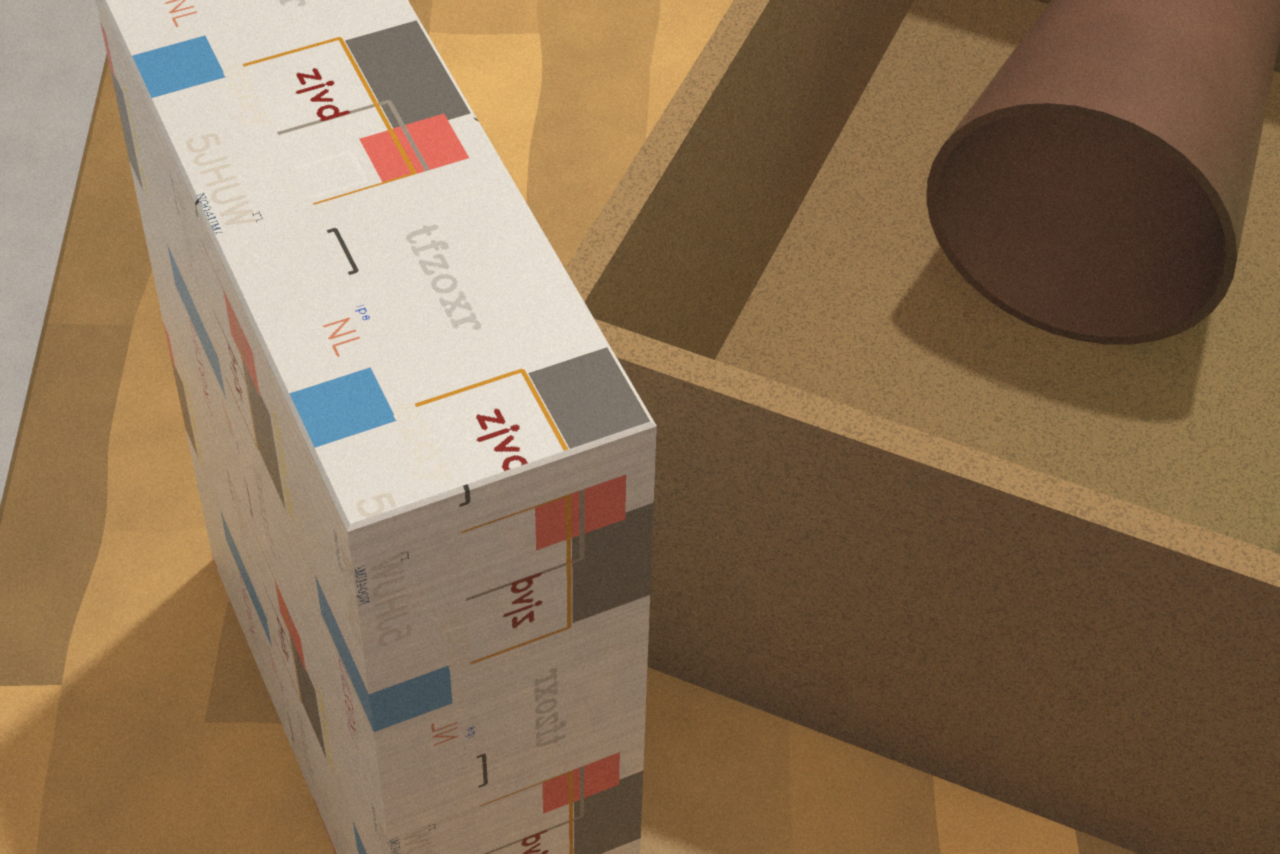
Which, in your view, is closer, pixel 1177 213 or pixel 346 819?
pixel 346 819

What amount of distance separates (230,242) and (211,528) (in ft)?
0.633

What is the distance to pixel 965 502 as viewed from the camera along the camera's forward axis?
1.690 feet

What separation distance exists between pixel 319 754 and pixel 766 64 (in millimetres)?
217

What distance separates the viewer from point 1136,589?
0.513 m

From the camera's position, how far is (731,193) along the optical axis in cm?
63.5

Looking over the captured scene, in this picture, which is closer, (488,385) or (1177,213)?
(488,385)

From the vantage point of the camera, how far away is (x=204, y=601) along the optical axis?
631 mm

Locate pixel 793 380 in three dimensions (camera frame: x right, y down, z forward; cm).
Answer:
(4.4, -1.3, 67.8)

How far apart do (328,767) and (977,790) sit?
16.8cm

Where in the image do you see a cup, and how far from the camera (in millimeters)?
(1099, 188), 715 millimeters

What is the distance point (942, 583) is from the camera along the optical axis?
0.540 metres

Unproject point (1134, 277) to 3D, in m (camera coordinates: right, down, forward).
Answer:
(0.145, -0.044, 0.693)

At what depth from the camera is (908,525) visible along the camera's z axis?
52.9cm

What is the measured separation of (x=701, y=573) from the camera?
22.74 inches

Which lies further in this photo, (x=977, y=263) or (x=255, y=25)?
(x=977, y=263)

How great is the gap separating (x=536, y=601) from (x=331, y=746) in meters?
0.103

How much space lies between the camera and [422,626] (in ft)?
1.399
